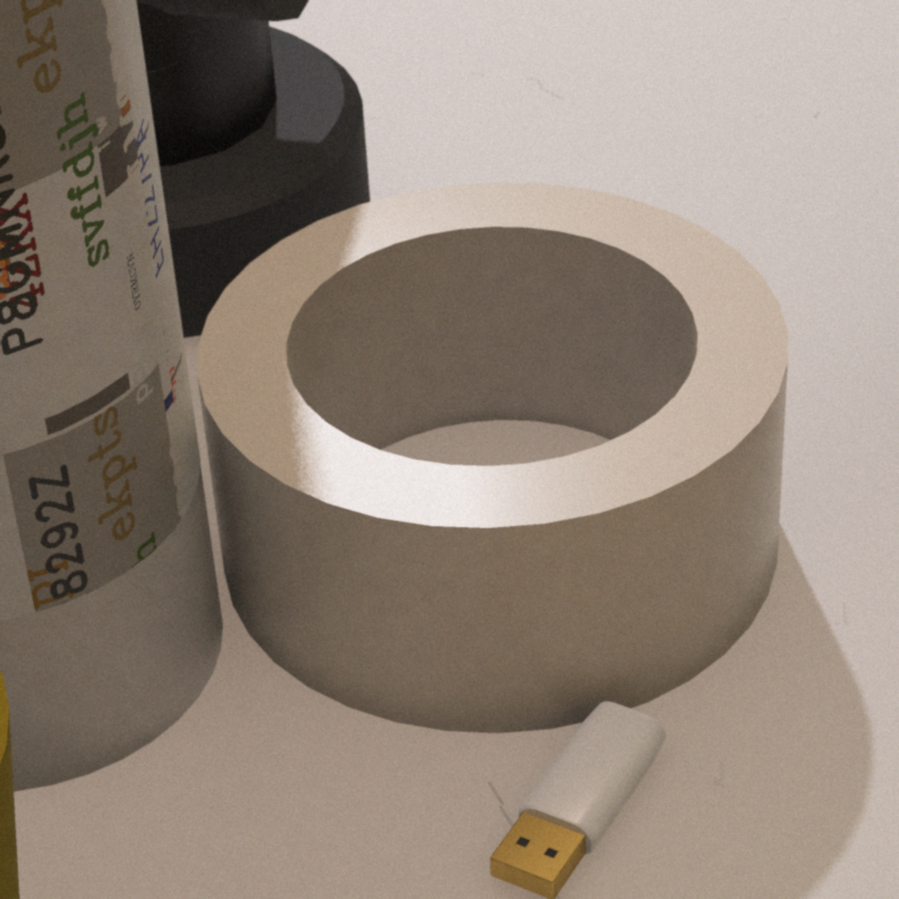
### Does the plug at 578,798 lie farther from the camera than the spot at pixel 357,222? Answer yes or no.
no

### I need to know which of the spot at pixel 743,98 and the spot at pixel 743,885 is farther from the camera.
the spot at pixel 743,98

### Please estimate how far the plug at 578,798 lies from the spot at pixel 706,657. Give it in inches.
1.8 inches

### Is the spot at pixel 157,677 more than 23 inches from where the picture was taken? Answer yes or no.
no

### Relative to the camera, is the spot at pixel 349,412 farther off than the spot at pixel 528,465? Answer yes or no.
yes

